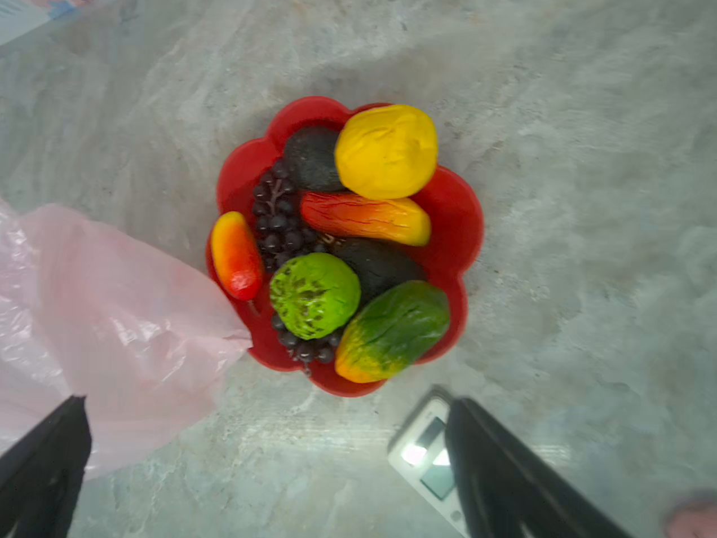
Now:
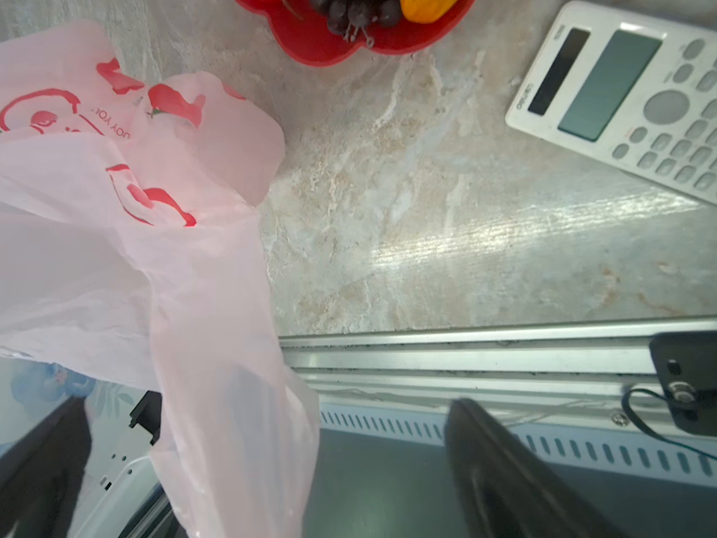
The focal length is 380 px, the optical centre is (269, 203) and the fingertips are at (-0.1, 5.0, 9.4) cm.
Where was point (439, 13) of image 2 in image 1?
[359, 382]
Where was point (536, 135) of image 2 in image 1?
[405, 478]
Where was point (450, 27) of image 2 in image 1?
[363, 393]
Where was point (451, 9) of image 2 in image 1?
[366, 383]
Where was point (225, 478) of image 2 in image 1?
out of view
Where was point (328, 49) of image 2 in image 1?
[274, 354]
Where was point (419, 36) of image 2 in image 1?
[342, 387]
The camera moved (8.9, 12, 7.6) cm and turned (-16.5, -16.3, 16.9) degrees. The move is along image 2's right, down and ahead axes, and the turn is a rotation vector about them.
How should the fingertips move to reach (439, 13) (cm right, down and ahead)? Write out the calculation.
Same point in image 1: (359, 382)
Lens distortion: small, but non-square pixels can throw off triangulation
Depth by eye ≈ 23.5 cm
Right of the camera ≈ 10.6 cm
Down from the camera ≈ -11.0 cm
Offset = (right, down, depth) - fingertips = (10.6, -11.0, 23.5) - (-0.1, 5.0, 9.4) = (10.7, -16.0, 14.1) cm
Between the fingers? no
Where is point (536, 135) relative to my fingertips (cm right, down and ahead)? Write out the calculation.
Same point in image 1: (405, 478)
Lens distortion: small, but non-square pixels can throw off triangulation
Depth by eye ≈ 26.1 cm
Right of the camera ≈ 18.5 cm
Down from the camera ≈ -4.4 cm
Offset = (right, down, depth) - fingertips = (18.5, -4.4, 26.1) - (-0.1, 5.0, 9.4) = (18.6, -9.4, 16.7) cm
Between the fingers? no
